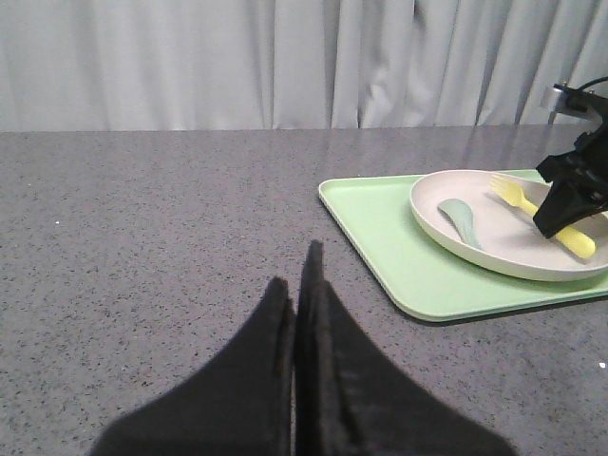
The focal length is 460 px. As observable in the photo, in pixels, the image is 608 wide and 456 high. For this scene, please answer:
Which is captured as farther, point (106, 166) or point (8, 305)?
point (106, 166)

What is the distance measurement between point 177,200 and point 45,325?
0.726ft

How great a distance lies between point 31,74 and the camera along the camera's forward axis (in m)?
0.665

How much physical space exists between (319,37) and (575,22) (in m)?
0.509

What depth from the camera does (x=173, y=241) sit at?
472 millimetres

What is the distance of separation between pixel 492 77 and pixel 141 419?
97.8 centimetres

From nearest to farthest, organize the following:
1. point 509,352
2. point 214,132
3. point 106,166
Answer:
point 509,352 < point 106,166 < point 214,132

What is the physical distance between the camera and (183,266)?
43.6 centimetres

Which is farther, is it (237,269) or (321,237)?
(321,237)

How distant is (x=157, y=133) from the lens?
743 mm

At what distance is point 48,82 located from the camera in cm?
67.7

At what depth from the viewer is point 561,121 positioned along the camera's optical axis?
100.0 centimetres

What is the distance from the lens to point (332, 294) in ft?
0.355

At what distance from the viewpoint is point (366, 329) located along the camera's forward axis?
0.381 metres

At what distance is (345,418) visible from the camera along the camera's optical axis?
2.59 inches

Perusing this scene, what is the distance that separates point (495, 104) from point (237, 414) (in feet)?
3.225

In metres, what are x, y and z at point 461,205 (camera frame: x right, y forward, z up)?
(0.185, 0.553, 0.001)

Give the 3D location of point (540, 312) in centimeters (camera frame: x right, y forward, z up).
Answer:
(21.1, 42.1, -9.4)

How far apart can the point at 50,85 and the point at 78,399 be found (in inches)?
20.88

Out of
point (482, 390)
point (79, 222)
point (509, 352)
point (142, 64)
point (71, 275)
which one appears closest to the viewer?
point (482, 390)

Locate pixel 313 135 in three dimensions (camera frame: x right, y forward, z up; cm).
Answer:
(1.6, 80.2, 12.3)

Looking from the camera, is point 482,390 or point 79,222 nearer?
point 482,390

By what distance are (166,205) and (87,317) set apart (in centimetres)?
19.4
